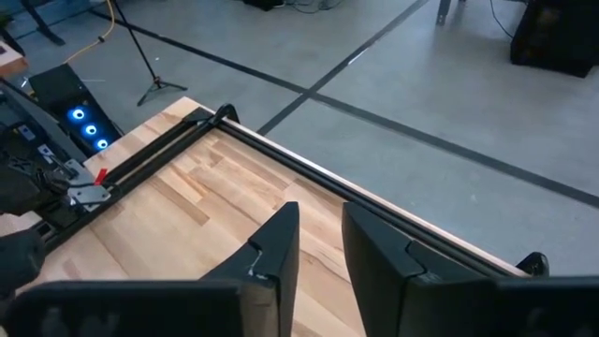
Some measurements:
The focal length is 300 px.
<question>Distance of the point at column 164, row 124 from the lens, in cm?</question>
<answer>80.4</answer>
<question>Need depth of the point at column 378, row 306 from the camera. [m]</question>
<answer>0.074</answer>
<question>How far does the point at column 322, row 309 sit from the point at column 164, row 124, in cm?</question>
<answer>61.3</answer>
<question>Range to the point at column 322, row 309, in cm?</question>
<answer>46.3</answer>
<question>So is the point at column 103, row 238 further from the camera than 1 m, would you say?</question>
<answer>Nope</answer>
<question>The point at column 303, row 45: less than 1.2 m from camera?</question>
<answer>Nope</answer>
